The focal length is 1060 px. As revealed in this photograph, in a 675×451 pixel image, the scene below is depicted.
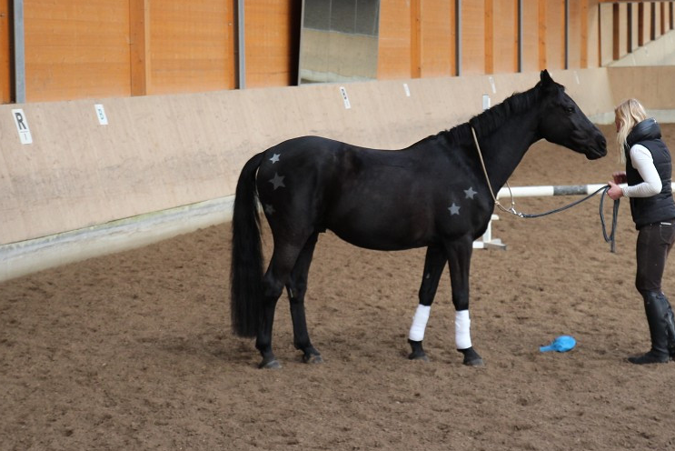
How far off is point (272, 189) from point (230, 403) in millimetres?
1207

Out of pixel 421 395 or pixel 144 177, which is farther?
pixel 144 177

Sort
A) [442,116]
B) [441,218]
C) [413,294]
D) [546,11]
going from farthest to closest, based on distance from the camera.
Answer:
[546,11]
[442,116]
[413,294]
[441,218]

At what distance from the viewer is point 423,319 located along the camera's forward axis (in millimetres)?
5989

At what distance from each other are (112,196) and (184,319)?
7.60 feet

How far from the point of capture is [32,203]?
8166mm

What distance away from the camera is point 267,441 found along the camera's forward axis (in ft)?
15.5

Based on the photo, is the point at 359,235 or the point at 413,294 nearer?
the point at 359,235

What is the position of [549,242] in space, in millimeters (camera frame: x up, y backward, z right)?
(-157, -9745, 1963)

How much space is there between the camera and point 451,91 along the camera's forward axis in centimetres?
1643

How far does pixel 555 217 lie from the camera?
1116 cm

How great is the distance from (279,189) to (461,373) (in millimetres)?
1410

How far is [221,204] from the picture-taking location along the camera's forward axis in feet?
34.5

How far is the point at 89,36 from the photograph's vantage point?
960 centimetres

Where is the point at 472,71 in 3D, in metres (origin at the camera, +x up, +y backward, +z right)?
(2.76, -18.87, 2.43)

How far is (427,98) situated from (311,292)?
812cm

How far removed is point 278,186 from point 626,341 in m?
2.34

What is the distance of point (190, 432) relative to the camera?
486 cm

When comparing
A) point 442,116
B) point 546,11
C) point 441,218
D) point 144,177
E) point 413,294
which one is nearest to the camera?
point 441,218

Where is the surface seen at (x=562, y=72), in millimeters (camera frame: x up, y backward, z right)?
(3194, -21846, 4699)

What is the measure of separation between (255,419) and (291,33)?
8.62 m

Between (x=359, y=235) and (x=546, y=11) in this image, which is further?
(x=546, y=11)

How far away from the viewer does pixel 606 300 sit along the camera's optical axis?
24.4 ft
